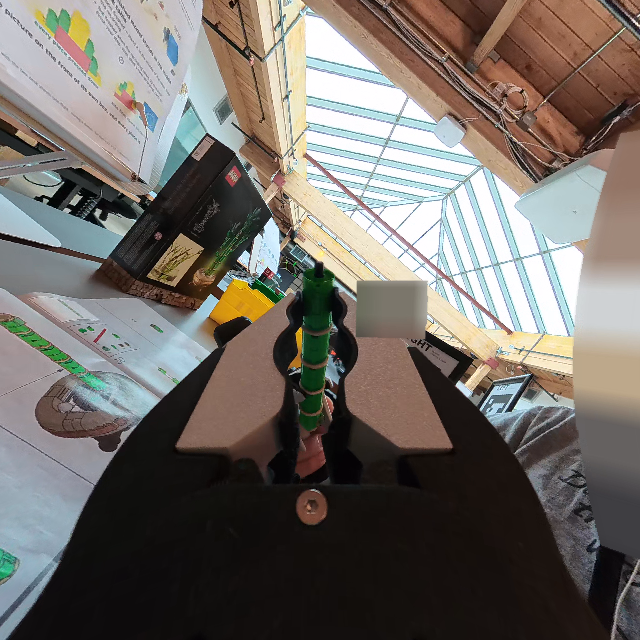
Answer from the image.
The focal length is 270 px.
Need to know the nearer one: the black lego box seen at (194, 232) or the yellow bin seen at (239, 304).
the black lego box

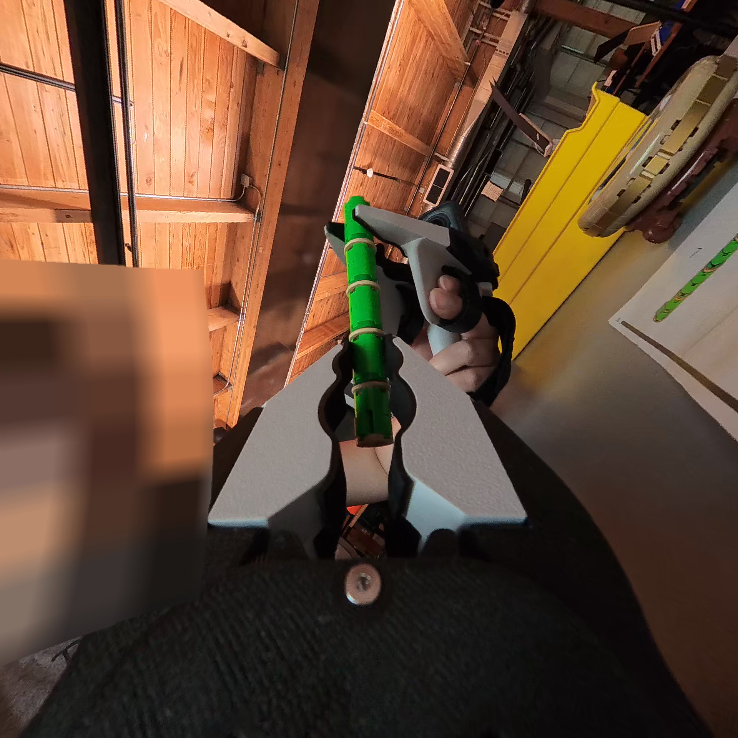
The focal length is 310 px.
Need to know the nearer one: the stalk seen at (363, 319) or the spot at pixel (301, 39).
the stalk seen at (363, 319)

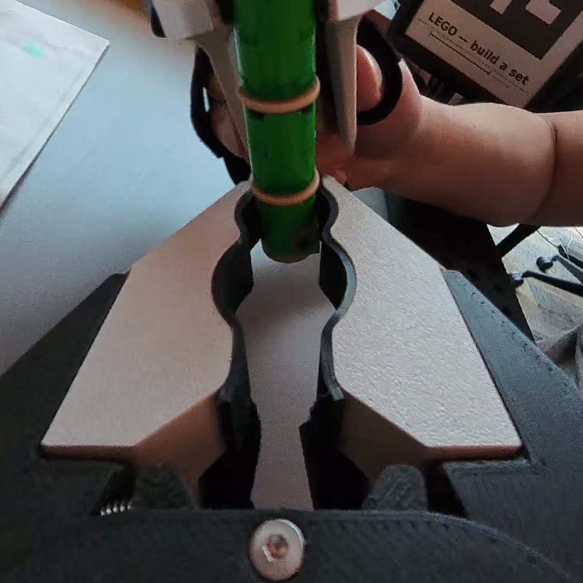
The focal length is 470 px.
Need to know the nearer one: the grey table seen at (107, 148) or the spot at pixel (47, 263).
the spot at pixel (47, 263)

